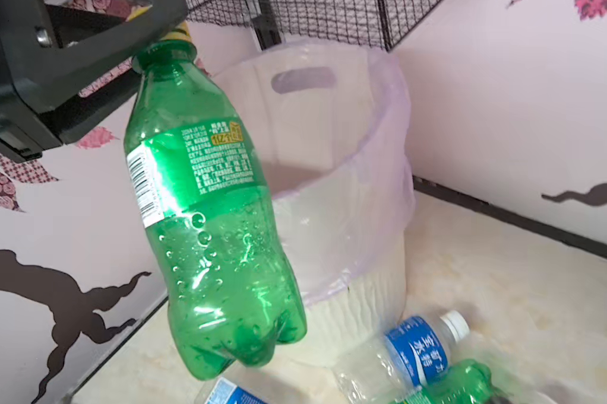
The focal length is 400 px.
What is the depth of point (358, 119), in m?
0.49
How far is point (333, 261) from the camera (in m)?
0.33
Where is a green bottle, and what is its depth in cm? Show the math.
Pixel: (190, 155)
Edges: (162, 39), (250, 365)
Span in pixels = √((250 - 162)² + (365 - 39)²) = 338 px
Physical span ≈ 14.5 cm
Depth = focal length × physical span / span in pixels = 400 × 14.5 / 338 = 17.2 cm
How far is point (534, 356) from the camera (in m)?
0.45
